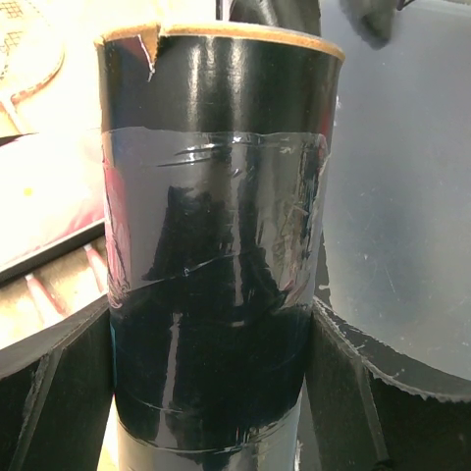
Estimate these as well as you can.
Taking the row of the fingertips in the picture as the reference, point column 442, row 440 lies below it.
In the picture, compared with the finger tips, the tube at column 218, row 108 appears higher.
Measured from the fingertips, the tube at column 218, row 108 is 3.4 in away.
